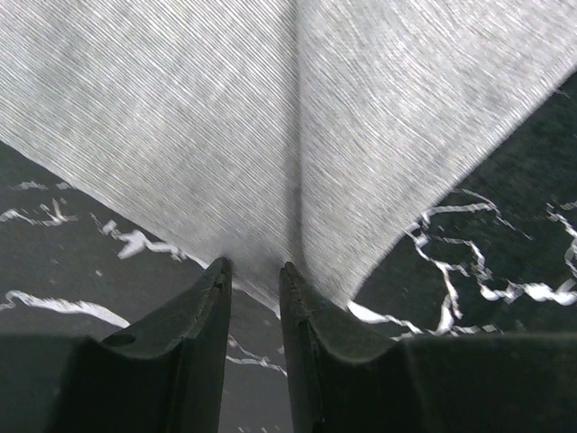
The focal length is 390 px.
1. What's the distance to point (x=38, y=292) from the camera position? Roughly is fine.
0.14 m.
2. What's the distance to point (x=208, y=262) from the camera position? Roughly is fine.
0.15 m.
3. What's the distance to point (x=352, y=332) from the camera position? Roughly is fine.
0.08 m.
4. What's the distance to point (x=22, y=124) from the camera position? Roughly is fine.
0.11 m.
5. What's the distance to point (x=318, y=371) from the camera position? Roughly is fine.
0.06 m.
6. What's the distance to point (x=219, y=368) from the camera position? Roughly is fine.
0.12 m.
